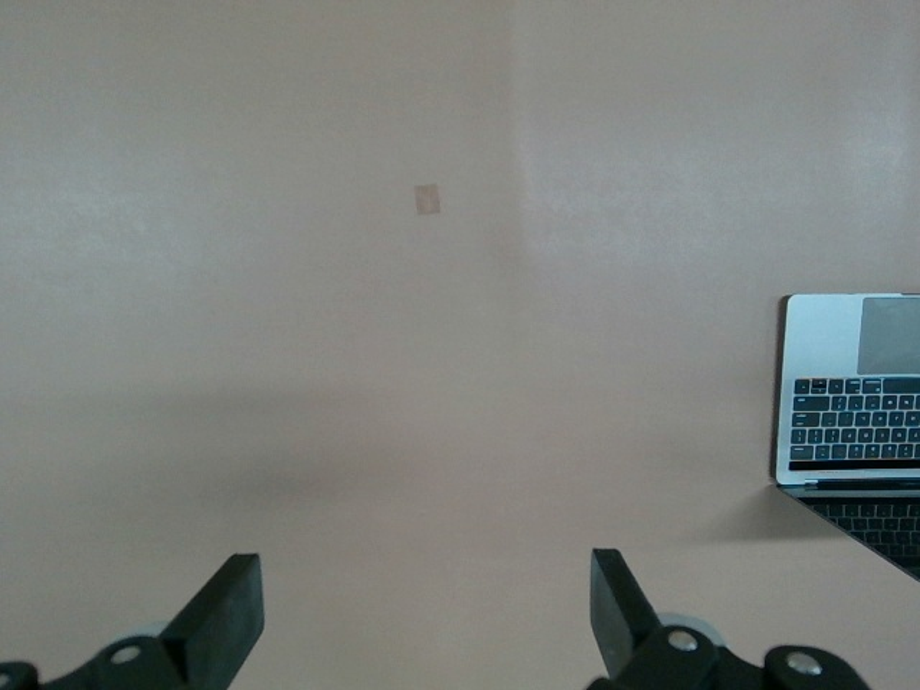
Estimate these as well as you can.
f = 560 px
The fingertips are 42.6 centimeters off the table.
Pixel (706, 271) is 0.0 centimeters above the table.
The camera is 58.1 centimeters above the table.
